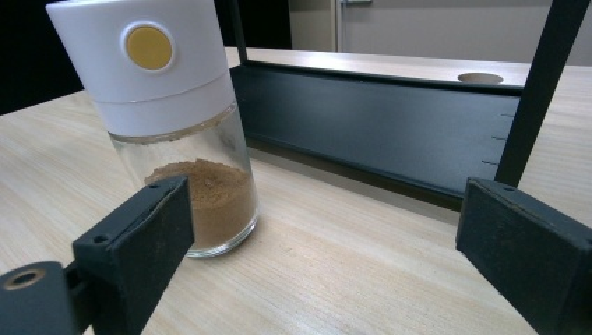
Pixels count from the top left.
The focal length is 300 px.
Who is nearer to the camera, the spot at (310,25) or the spot at (147,263)?
spot at (147,263)
Tell me which of the spot at (517,152) and the spot at (542,237) is more distant from the lens.
spot at (517,152)
need distance the spot at (542,237) to the spot at (365,27)
[inches] Leave out the unit.
62.9
the depth at the spot at (277,116)? [inches] Leave out the unit.
11.4
For this image, determine the depth of the spot at (229,168). [inches] Leave out the unit.
6.1
If you measured straight from the spot at (517,152) to the spot at (147,263) with a ruler, what would you get? [inches] Leave out the unit.
6.5
What is the depth value of the spot at (365,27)? [inches] Leave out the unit.
58.0
Distance from the spot at (229,168) to the spot at (277,116)? [inches] Leave out the unit.
5.7
